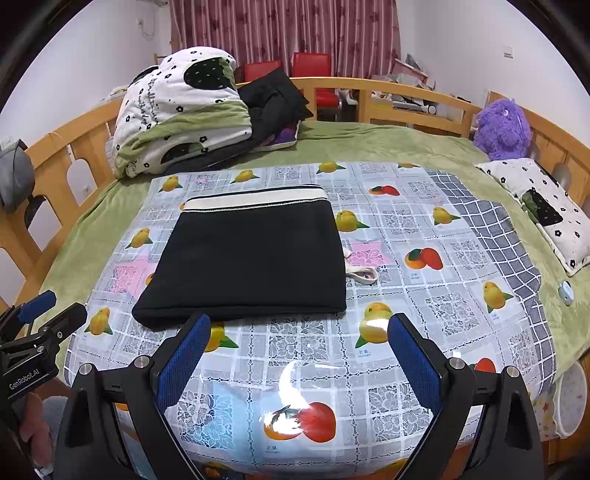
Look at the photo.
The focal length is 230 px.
which nearer the point at (427,225) or the point at (341,129) = point at (427,225)
the point at (370,310) depth from viewpoint (mm) = 315
the point at (122,193) vs the point at (261,226) farther = point at (122,193)
